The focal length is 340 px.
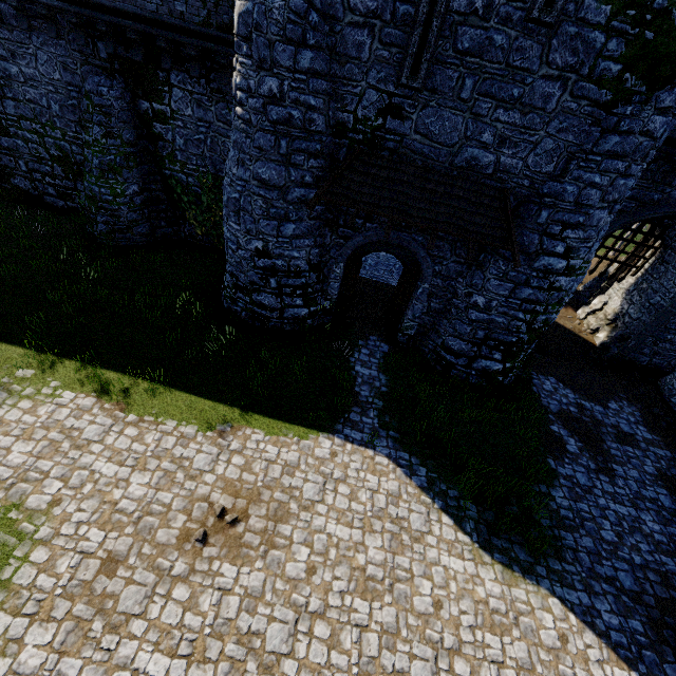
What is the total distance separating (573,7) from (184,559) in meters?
14.0

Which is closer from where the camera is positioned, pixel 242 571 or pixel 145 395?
pixel 242 571

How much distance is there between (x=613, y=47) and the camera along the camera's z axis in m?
7.40

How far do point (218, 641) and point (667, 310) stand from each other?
1923cm

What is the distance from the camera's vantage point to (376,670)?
621cm

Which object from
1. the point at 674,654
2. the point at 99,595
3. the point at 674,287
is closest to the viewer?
the point at 99,595

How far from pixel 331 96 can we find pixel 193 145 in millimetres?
7069

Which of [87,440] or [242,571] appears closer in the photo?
[242,571]

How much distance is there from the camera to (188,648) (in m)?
5.92

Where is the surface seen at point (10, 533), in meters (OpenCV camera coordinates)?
(-6.37, 3.81, 6.57)

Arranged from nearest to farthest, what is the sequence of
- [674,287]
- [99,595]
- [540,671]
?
[99,595] → [540,671] → [674,287]

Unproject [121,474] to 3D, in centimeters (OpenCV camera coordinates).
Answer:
(-494, 313, 773)

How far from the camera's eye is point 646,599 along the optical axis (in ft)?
27.2

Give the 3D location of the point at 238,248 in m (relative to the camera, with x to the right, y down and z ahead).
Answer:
(-3.30, -2.95, 11.18)

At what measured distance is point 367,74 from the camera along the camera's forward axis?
842 cm

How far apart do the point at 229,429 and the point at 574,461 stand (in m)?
11.0

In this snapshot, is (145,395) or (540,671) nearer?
(540,671)

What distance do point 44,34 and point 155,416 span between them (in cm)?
1390

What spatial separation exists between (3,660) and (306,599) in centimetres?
491

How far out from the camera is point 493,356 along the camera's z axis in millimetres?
12305

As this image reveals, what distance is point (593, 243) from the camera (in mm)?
9945

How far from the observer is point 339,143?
9.50 meters

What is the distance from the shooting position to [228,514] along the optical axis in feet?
24.7
